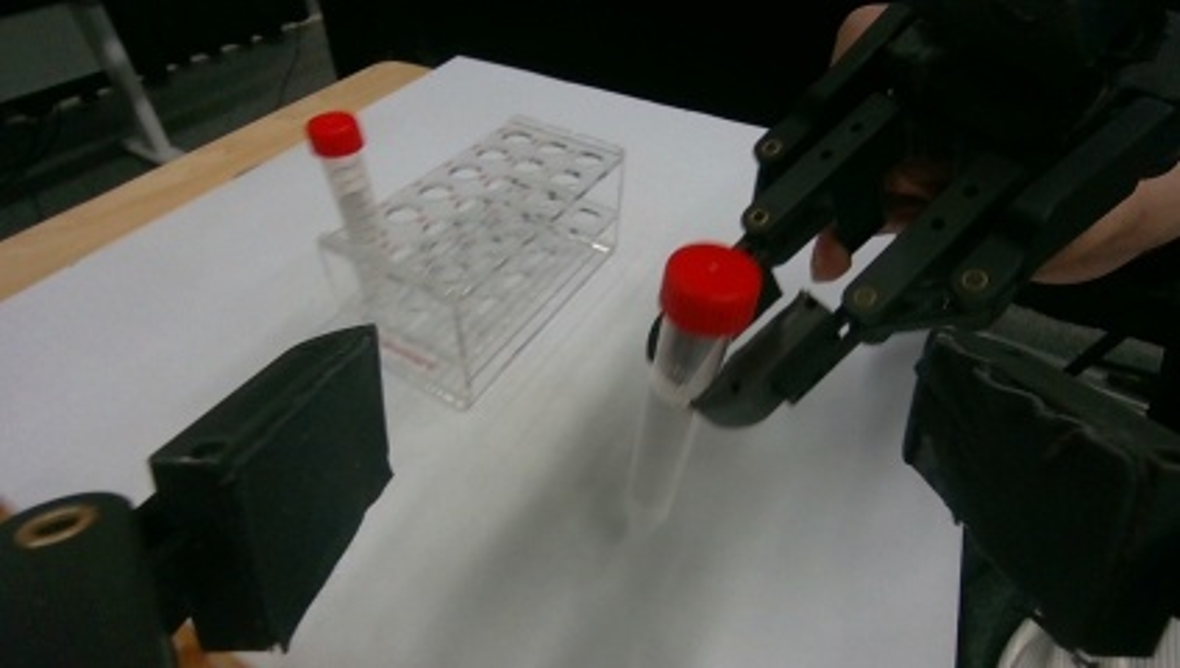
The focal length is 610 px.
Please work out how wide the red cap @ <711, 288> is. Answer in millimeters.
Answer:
20 mm, roughly.
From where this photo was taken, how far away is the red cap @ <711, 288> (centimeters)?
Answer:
Looks like 12.6 cm.
